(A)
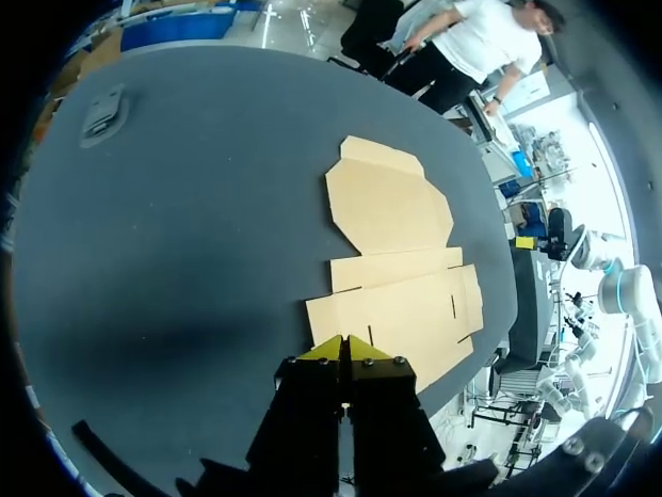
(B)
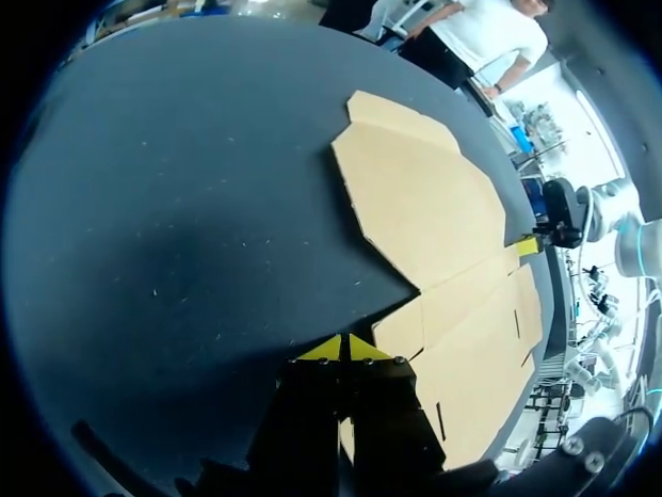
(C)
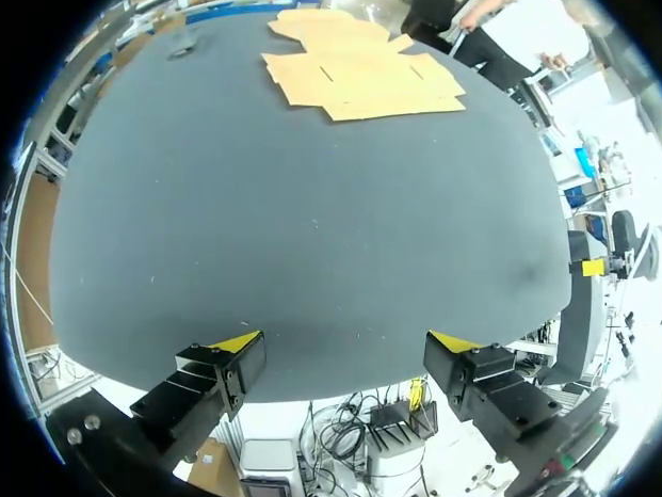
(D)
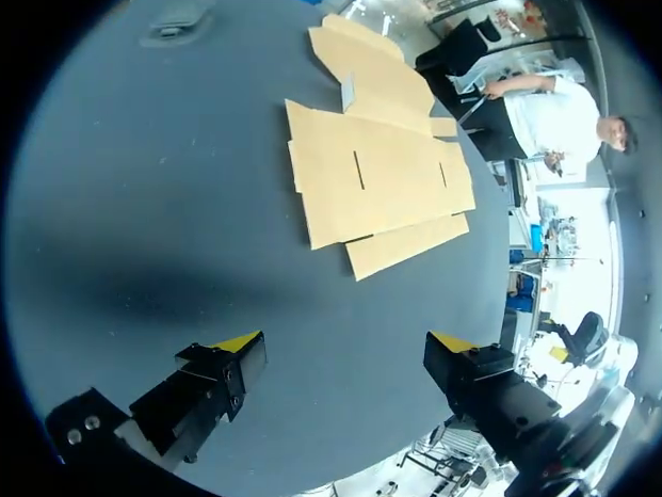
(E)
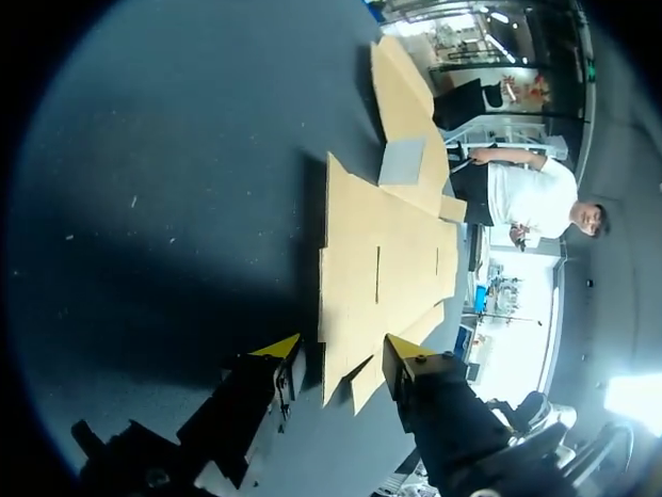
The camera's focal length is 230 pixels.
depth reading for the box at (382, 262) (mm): 175
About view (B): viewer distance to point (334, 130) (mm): 149
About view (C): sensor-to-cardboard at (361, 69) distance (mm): 277
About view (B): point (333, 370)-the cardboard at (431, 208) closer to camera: point (333, 370)
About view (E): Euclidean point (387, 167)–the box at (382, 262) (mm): 75
